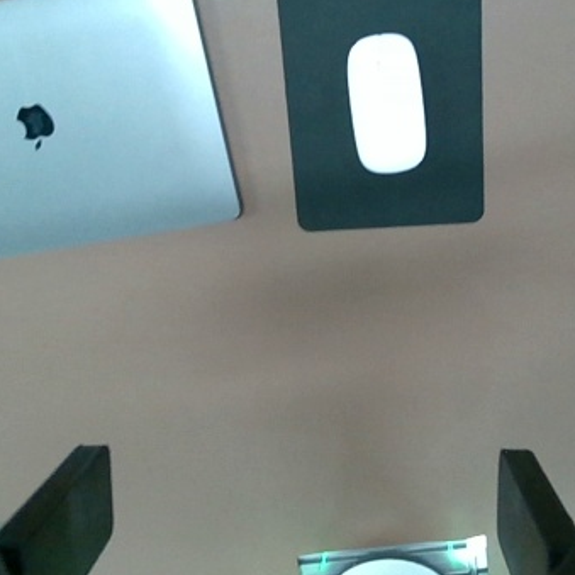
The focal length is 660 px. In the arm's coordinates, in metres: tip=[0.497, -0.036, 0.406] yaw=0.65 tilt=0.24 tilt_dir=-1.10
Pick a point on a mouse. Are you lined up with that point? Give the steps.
Mouse: pixel (382, 60)
Going straight down, the gripper lands at: (356, 135)
Error right in the image: about 0.023 m
Error up in the image: about 0.062 m
Image right, in the arm's axes = (cos(yaw), sin(yaw)) = (cos(0.65), sin(0.65)) = (0.796, 0.605)
Image up, in the arm's axes = (-sin(yaw), cos(yaw)) = (-0.605, 0.796)
Move = error right * image right + error up * image up = 0.023 * (0.796, 0.605) + 0.062 * (-0.605, 0.796) = (-0.019, 0.063) m
Goal = tip + move = (0.497, -0.036) + (-0.019, 0.063) = (0.478, 0.027) m
Distance to move = sqrt((-0.019)^2 + 0.063^2) = 0.066 m
Lined up (within 0.02 m)? 0.066 >= 0.02, so no
